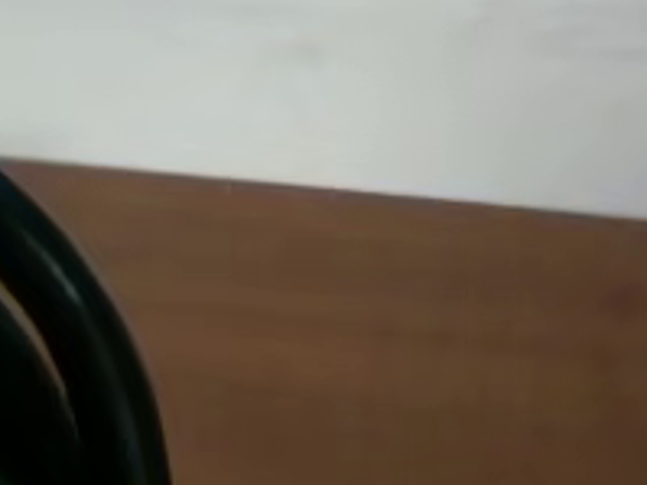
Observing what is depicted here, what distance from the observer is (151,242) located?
0.62 metres

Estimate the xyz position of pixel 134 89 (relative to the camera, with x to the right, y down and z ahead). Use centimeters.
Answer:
(-11.4, -9.2, 62.2)

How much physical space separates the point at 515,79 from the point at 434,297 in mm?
127

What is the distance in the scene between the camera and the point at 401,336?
0.59 m

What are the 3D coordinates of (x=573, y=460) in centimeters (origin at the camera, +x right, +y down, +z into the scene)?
(11.5, 10.3, 53.9)

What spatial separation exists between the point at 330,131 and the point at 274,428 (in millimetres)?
188

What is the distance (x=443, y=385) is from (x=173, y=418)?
0.456 feet

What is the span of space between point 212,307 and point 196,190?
0.320 feet

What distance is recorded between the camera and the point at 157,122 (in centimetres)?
63.7

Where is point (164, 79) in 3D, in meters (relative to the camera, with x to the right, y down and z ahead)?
(-0.095, -0.096, 0.615)

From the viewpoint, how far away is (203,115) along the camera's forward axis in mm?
633

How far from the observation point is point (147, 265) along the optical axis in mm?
608

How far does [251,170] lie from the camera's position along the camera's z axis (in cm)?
65.9

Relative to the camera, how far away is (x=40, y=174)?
2.157 feet

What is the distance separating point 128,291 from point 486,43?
0.778ft

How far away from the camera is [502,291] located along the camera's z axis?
61.5cm

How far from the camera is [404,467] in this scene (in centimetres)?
52.7
